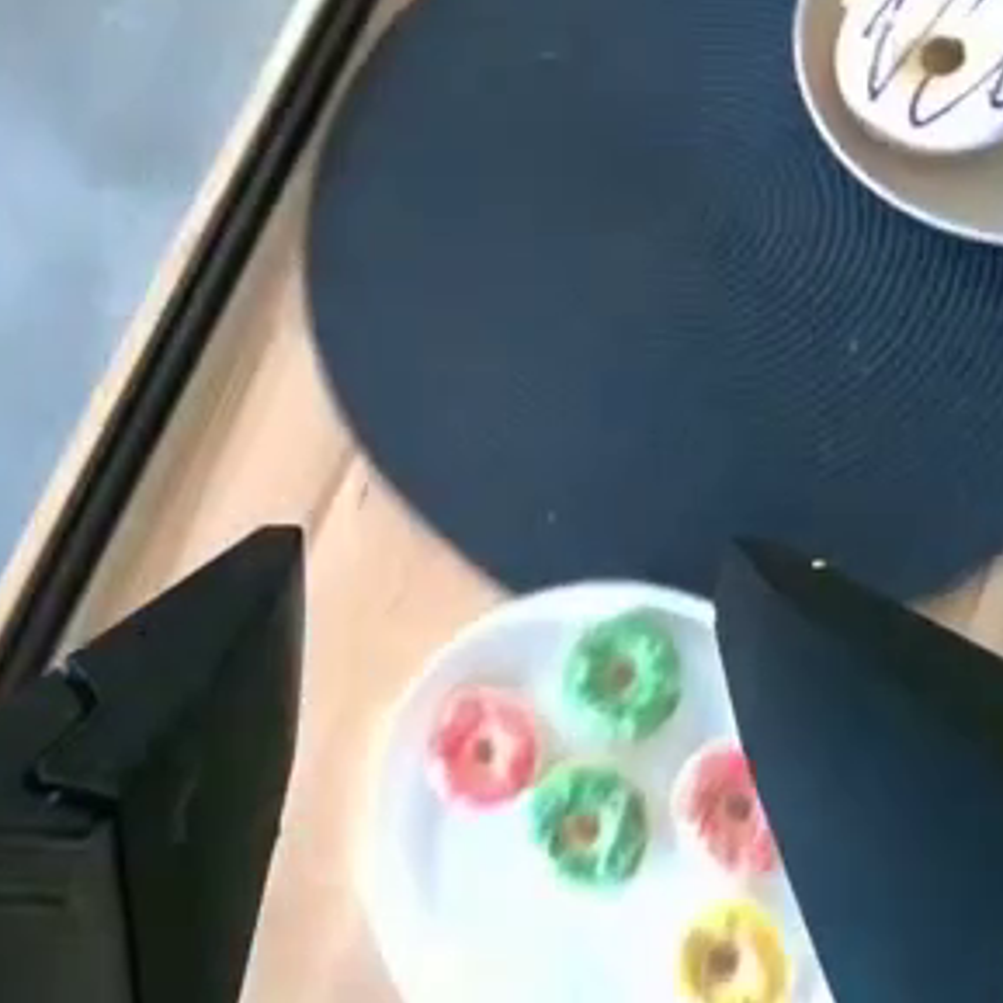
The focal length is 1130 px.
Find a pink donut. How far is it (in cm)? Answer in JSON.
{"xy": [480, 730], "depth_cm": 45.5}
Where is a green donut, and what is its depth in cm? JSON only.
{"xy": [588, 806], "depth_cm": 43.6}
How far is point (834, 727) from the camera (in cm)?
8.4
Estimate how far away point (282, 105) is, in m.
0.576
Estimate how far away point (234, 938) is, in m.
0.083
